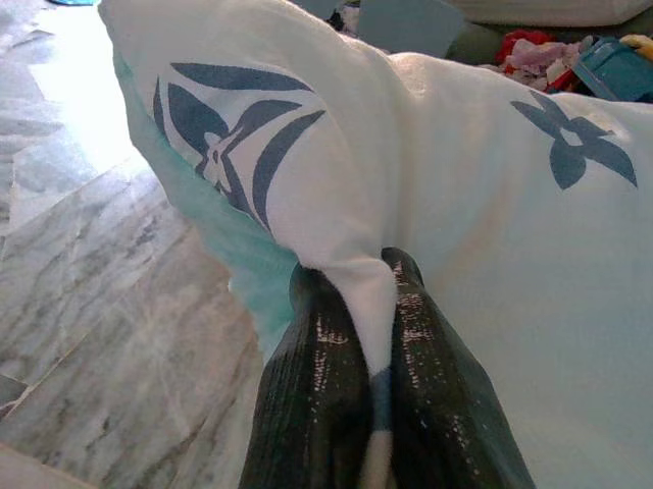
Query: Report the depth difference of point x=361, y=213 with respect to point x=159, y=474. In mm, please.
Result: Depth difference is -639 mm.
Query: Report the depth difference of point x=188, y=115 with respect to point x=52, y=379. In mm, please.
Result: Depth difference is -658 mm.
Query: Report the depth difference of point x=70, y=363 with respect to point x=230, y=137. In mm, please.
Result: Depth difference is 697 mm.
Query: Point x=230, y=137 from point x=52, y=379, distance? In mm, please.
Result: approx 881 mm
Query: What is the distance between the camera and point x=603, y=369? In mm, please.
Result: 99 mm or so.
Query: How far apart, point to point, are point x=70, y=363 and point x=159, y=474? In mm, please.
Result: About 281 mm, straight-line.
